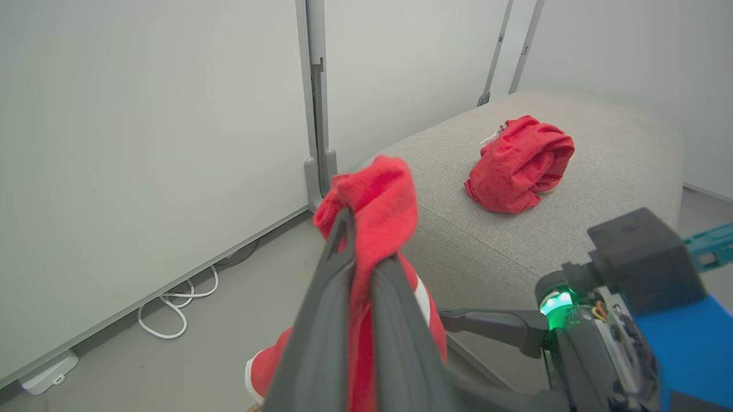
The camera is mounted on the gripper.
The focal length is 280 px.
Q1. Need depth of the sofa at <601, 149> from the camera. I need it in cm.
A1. 60 cm

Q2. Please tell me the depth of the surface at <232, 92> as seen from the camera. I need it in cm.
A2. 57 cm

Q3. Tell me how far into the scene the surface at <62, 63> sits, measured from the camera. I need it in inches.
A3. 15 in

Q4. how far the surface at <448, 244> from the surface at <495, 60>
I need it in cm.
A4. 132 cm

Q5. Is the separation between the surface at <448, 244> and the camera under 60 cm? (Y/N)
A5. Y

